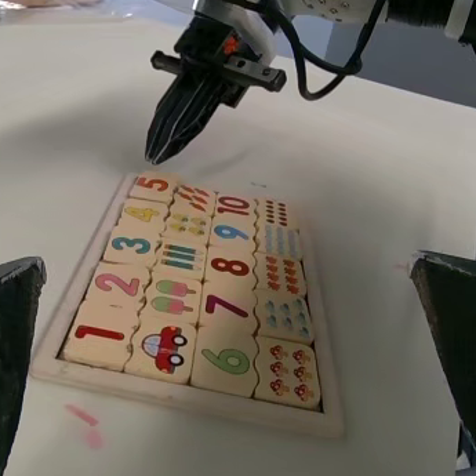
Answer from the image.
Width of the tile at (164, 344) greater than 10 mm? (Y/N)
Y
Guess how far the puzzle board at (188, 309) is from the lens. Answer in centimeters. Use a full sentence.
The puzzle board at (188, 309) is at a depth of 26 cm.
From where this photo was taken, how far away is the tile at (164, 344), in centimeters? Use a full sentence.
The z-distance from the camera to the tile at (164, 344) is 24 cm.
